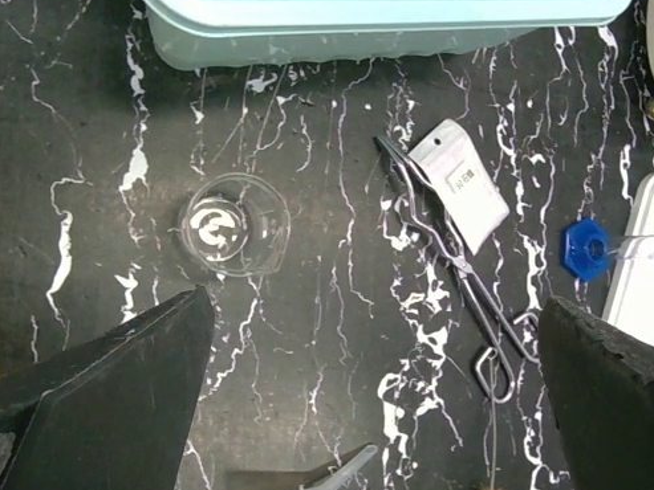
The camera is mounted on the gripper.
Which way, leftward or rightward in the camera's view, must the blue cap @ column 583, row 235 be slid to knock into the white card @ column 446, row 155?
leftward
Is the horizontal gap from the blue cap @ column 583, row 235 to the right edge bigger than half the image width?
no
